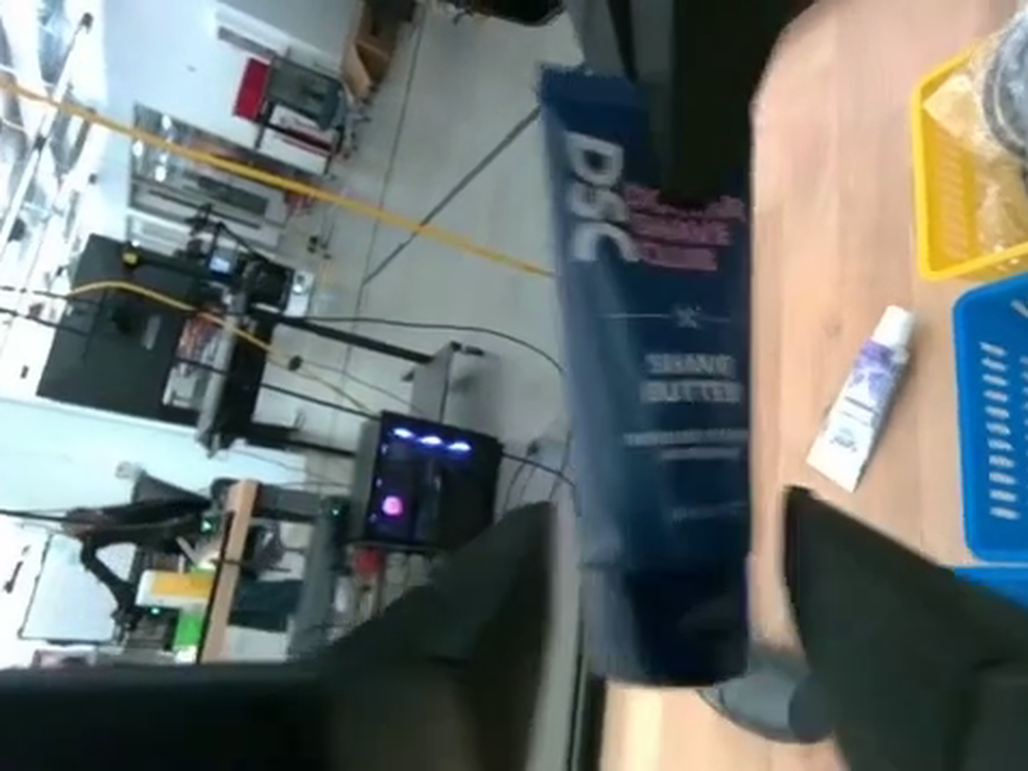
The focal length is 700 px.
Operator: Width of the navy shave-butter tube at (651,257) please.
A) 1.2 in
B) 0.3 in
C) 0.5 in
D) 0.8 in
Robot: A
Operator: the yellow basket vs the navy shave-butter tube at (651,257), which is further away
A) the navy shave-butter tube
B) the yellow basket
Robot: B
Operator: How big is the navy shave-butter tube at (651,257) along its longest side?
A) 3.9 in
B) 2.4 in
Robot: A
